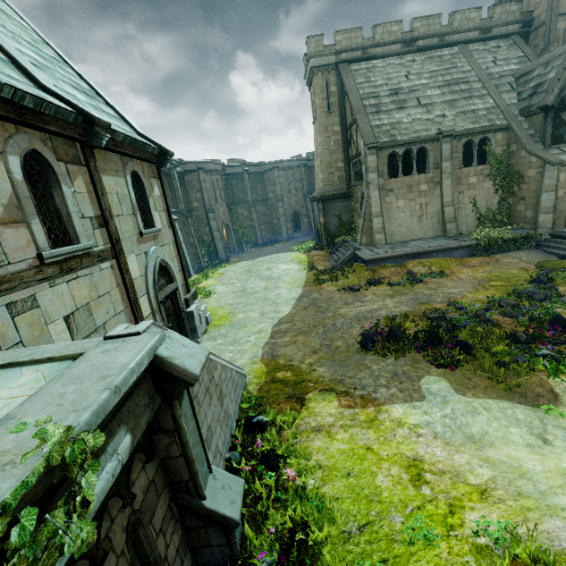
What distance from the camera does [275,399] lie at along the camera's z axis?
789 centimetres

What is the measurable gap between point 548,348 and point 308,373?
688 centimetres

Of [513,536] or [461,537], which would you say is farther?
[461,537]

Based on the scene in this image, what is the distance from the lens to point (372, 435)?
20.6ft

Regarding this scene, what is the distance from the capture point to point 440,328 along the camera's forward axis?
32.4 feet

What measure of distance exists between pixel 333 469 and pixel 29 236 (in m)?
7.16

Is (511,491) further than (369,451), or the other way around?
(369,451)

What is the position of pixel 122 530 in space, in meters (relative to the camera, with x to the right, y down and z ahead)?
(-1.66, 2.57, 2.98)

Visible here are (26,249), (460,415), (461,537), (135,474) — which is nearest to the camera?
(135,474)

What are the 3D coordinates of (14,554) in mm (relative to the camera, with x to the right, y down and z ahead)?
(-1468, 1487, 1570)

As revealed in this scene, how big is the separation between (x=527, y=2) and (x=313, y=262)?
2608cm

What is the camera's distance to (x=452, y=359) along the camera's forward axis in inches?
319

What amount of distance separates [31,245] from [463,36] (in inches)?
1227

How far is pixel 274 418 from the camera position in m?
7.01

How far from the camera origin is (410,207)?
2004cm

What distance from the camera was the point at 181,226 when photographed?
25.5m

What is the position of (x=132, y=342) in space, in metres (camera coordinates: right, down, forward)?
(-1.82, 0.71, 3.47)

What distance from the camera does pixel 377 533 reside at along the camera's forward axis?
14.1 feet

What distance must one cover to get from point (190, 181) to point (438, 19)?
2450cm

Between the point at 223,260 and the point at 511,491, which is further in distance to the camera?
the point at 223,260

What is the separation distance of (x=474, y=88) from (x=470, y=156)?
558 cm

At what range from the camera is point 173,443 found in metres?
3.79

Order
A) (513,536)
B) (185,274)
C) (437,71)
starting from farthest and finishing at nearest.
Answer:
(437,71), (185,274), (513,536)
